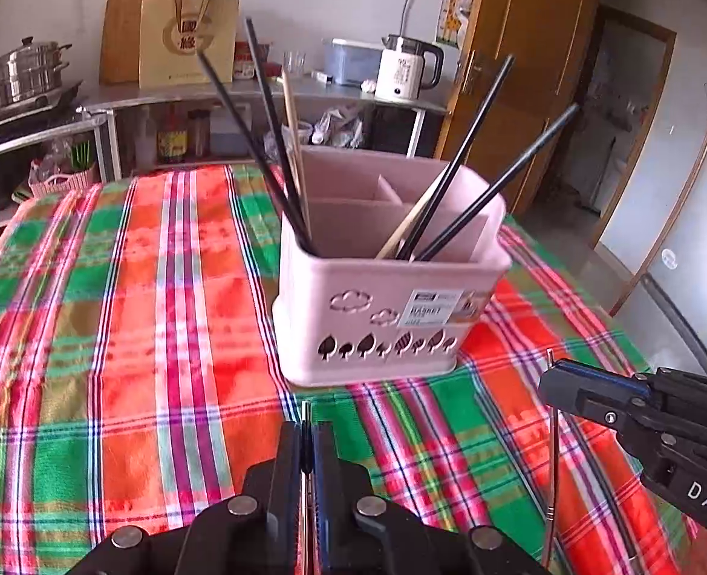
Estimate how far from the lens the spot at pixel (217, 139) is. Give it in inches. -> About 50.8 inches.
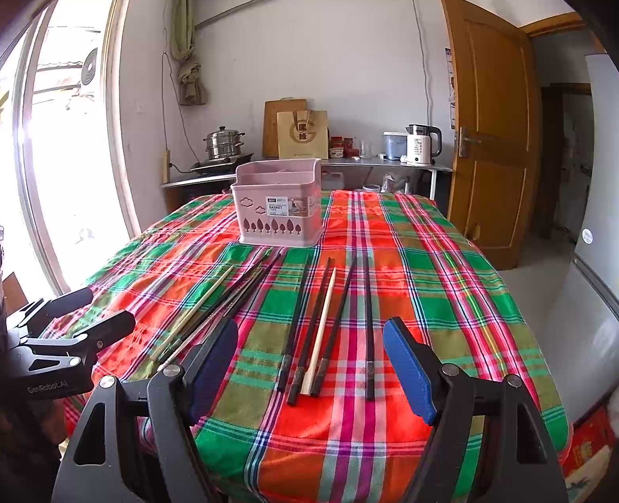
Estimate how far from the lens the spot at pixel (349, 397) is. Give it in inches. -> About 6.7 inches.
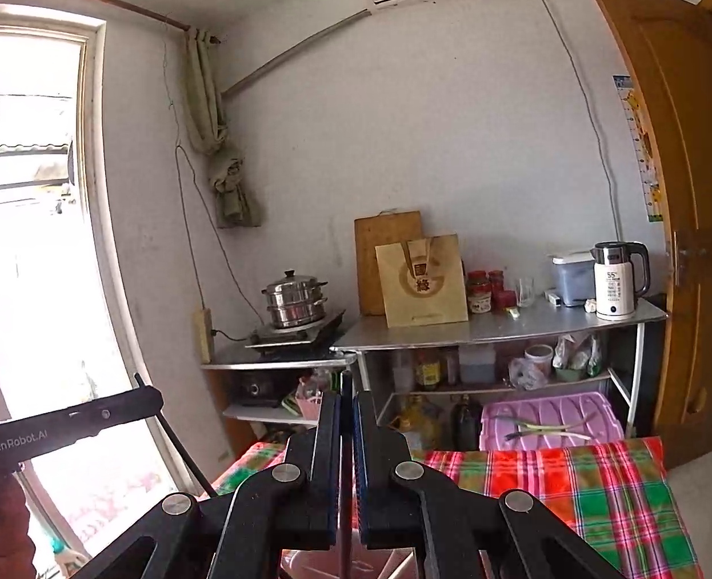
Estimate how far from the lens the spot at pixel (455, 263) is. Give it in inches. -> About 48.8 inches.
